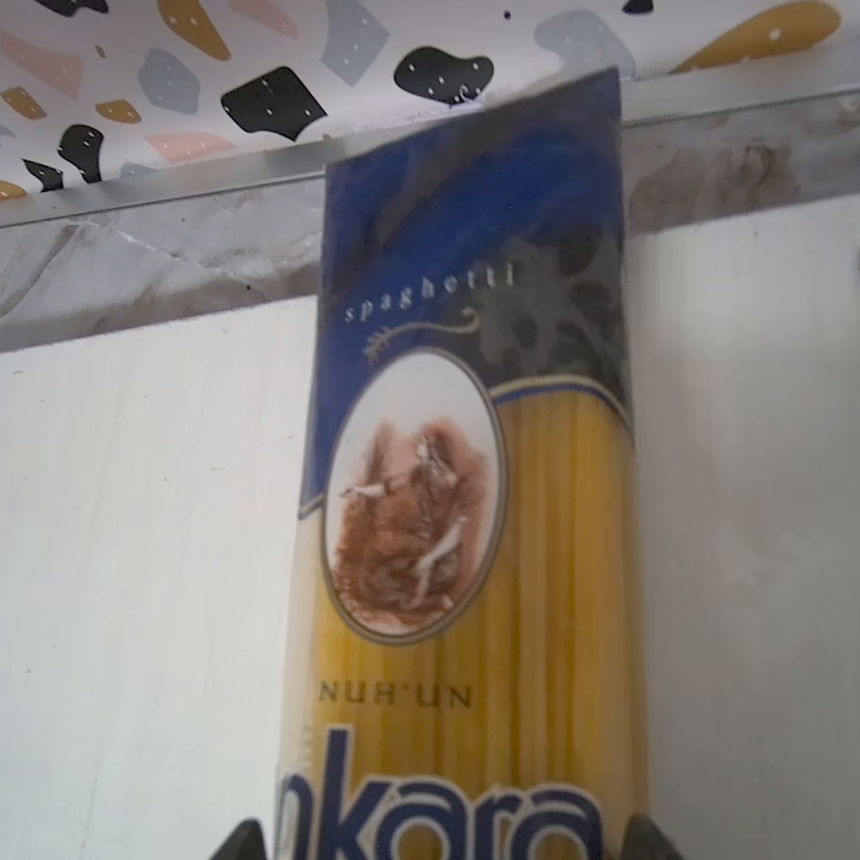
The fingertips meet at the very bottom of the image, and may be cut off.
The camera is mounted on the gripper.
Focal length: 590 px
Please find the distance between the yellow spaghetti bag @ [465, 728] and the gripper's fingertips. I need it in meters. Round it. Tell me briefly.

Roughly 0.02 metres.

